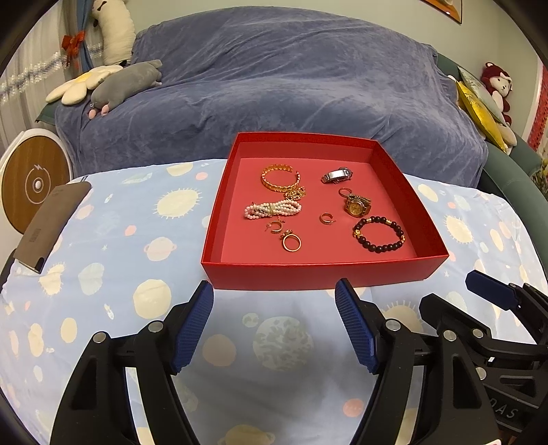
Range to the blue cover at 274,86? Roughly is fine.
69 cm
Range to the red box at 308,274? Roughly is fine.
17 cm
Range to the silver watch at 337,175? Roughly is fine.
29 cm
Range to the gold watch at 357,205? Roughly is fine.
25 cm
Range to the spot at pixel 263,278? Roughly is fine.
18 cm
Range to the spot at pixel 164,181? Roughly is fine.
30 cm
